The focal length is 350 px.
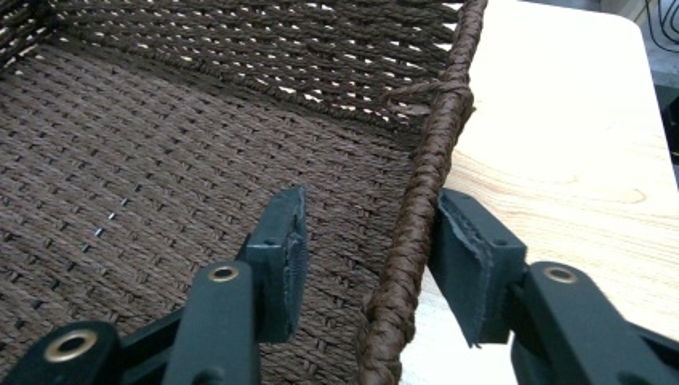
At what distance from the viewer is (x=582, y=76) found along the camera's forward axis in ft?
1.008

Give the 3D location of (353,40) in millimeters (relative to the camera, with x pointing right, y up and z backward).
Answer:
(9, 93, -213)

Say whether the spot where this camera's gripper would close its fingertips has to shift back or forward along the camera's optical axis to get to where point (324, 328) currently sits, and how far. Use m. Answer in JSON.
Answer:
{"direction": "forward", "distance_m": 0.066}

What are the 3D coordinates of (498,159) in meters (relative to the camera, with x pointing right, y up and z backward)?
(0.118, 0.024, -0.256)

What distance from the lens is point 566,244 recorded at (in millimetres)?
217

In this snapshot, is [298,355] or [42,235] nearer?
[298,355]

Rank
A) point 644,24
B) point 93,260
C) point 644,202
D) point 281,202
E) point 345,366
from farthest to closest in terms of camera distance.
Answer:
point 644,24 → point 644,202 → point 93,260 → point 345,366 → point 281,202

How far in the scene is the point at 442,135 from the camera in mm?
105

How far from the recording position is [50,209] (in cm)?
22.2

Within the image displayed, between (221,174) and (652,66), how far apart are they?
1.603 m

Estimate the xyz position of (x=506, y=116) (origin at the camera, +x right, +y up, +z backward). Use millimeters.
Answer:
(136, 61, -281)

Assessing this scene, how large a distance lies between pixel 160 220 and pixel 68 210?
64mm

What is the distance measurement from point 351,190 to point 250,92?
12.7 centimetres

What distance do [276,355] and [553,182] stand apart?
21.4cm

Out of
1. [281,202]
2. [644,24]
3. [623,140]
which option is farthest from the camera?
[644,24]

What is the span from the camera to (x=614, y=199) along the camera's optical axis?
23.5 cm

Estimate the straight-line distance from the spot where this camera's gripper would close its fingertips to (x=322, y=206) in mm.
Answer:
105

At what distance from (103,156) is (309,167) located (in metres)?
0.149

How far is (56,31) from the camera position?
0.320 m

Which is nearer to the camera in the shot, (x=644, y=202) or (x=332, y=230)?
(x=332, y=230)

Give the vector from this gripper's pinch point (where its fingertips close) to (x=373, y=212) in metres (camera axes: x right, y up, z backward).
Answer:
(0.012, -0.006, -0.099)

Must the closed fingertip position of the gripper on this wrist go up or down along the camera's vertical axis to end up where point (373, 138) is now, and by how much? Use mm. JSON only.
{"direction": "up", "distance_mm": 44}

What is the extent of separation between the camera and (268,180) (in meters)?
0.230

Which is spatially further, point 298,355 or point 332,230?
point 332,230

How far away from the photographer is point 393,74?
0.709 feet

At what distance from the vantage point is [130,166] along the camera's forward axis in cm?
24.1

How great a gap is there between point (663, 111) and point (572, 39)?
1.086 metres
